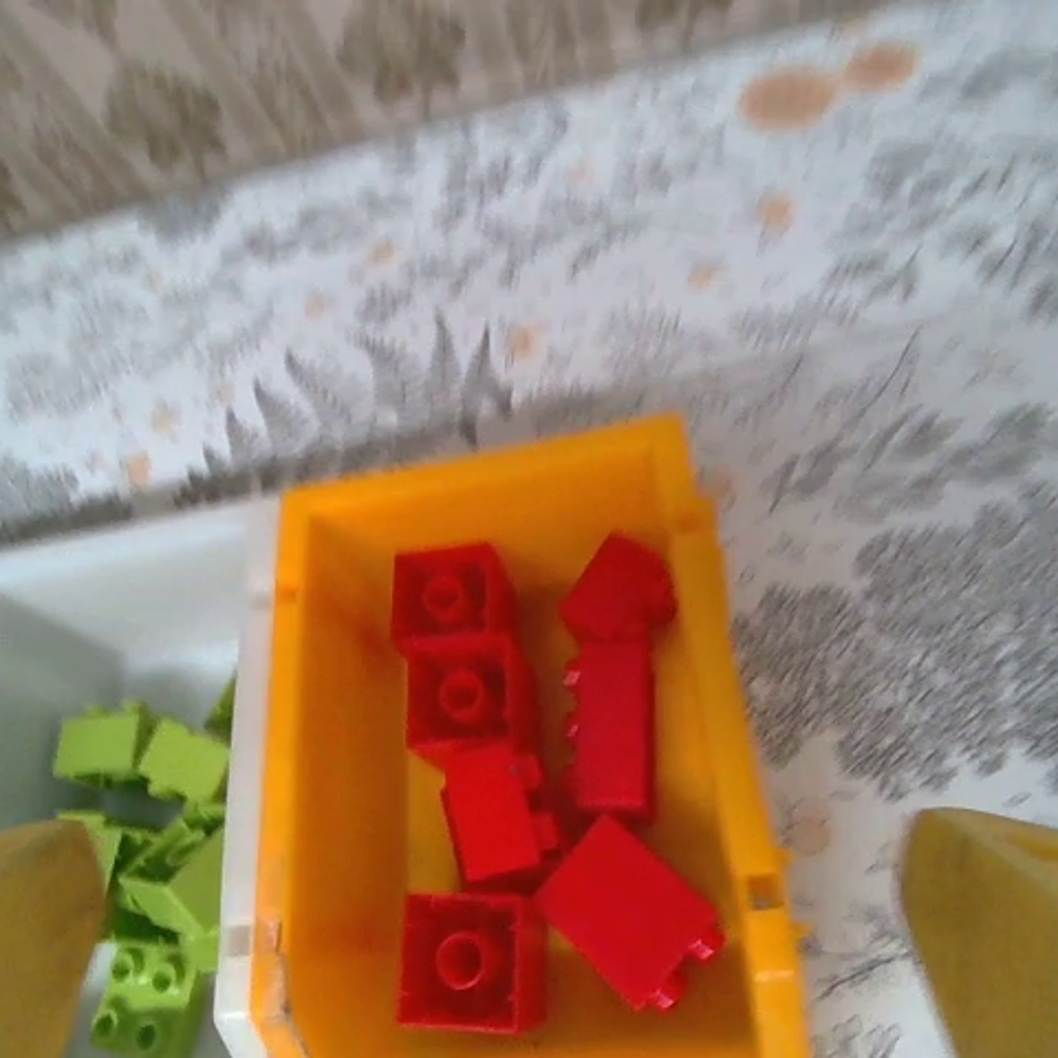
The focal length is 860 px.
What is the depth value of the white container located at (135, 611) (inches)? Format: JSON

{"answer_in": 11.6}

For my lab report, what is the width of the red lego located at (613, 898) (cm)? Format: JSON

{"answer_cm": 3.8}

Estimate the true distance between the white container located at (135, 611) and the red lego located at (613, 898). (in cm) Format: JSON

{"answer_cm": 18.2}

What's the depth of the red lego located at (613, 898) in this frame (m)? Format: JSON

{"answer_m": 0.224}

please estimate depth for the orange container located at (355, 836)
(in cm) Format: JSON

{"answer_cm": 23.7}

